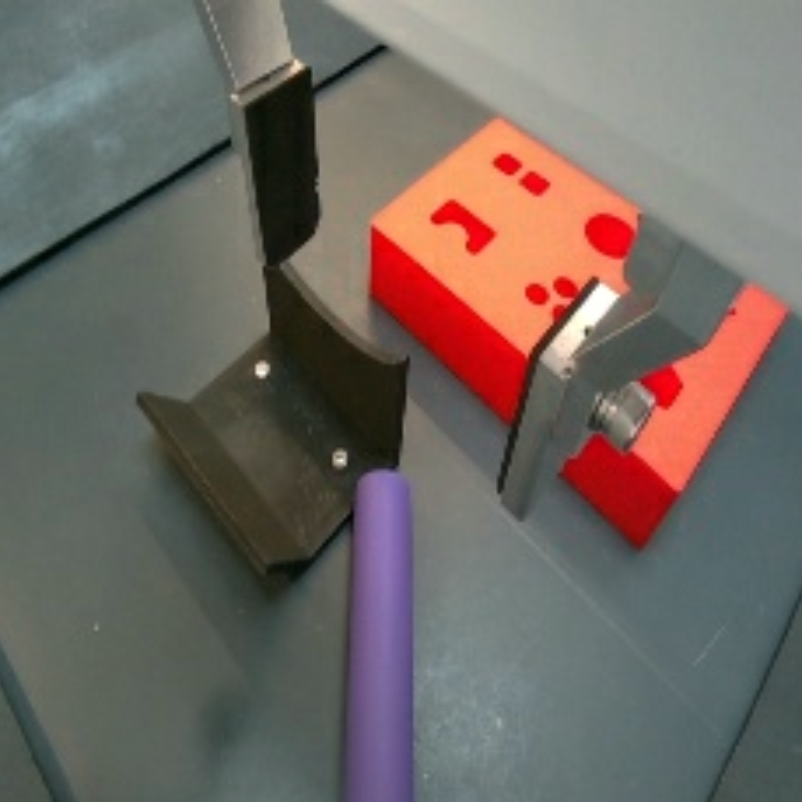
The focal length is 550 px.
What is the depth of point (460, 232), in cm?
36.9
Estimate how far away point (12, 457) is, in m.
0.34
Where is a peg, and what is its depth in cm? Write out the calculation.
Location: (379, 667)
Edge pixels: (348, 679), (411, 679)
Size in the image = 411 − 348 = 63 px
True size ≈ 3.0 cm
Depth = focal length × true size / size in the image = 550 × 3.0 / 63 = 26.2 cm
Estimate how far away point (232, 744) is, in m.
0.27
